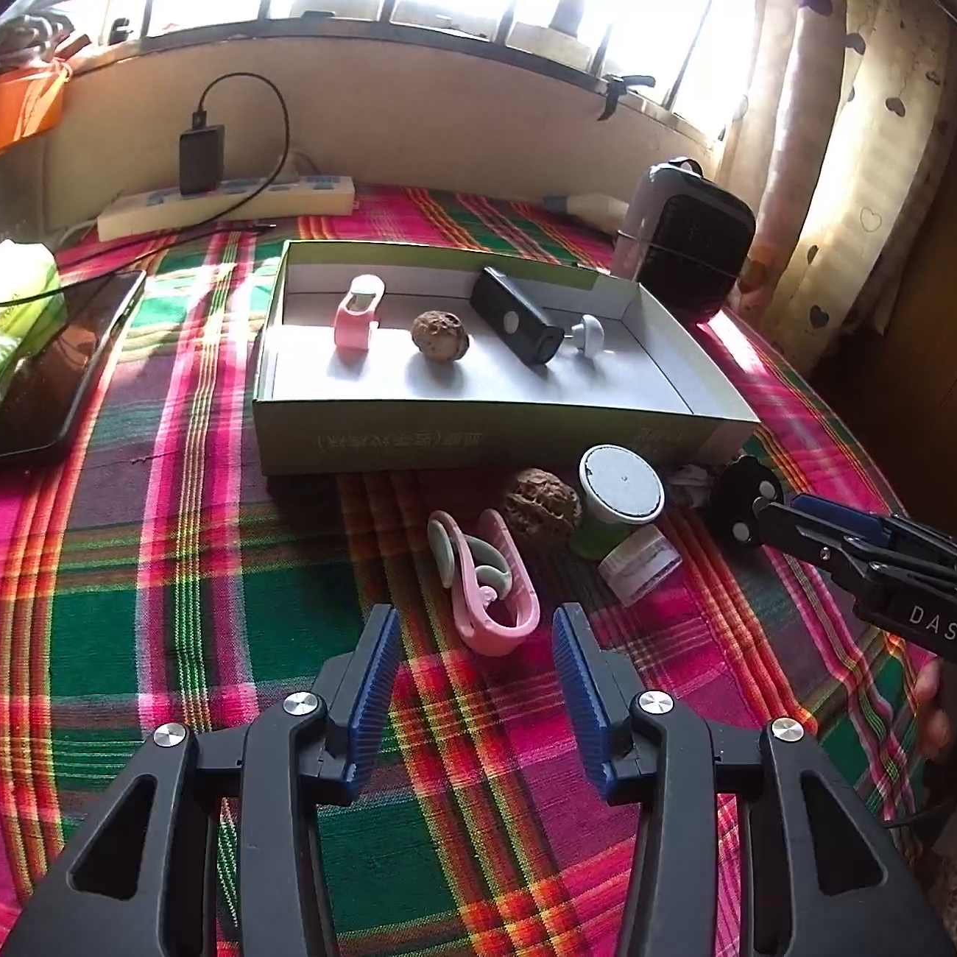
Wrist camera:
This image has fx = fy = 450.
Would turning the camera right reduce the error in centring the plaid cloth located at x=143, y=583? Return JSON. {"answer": "no"}
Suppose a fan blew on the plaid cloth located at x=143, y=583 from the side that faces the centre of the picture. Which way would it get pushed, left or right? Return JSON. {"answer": "left"}
